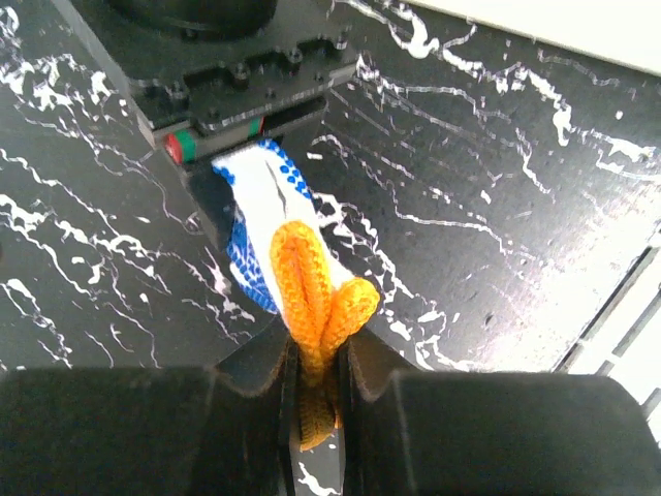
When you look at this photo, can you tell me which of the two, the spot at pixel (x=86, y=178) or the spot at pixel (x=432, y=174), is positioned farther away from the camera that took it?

The spot at pixel (x=86, y=178).

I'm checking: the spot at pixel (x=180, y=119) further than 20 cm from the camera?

No.

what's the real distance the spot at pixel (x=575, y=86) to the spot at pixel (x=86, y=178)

35.3 cm.

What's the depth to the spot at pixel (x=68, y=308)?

32.5 cm.

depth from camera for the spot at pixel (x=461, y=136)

25.5 cm.

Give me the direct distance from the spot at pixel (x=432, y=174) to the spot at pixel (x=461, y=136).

2.9 cm.

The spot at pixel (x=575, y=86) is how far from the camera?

23.9 cm.

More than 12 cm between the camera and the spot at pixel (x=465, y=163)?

Yes.

